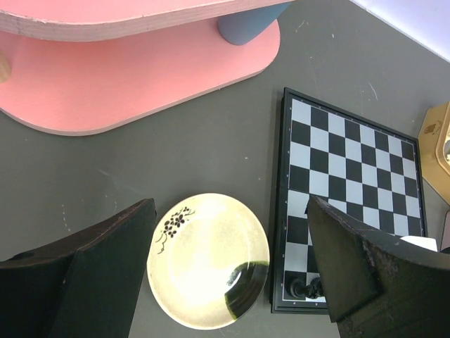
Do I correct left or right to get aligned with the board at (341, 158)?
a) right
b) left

a

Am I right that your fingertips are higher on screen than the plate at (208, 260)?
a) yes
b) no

a

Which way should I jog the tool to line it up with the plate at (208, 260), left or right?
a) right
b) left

b

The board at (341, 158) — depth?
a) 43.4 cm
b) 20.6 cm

a

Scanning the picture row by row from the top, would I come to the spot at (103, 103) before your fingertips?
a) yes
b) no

a

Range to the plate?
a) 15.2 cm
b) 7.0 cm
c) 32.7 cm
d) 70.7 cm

c

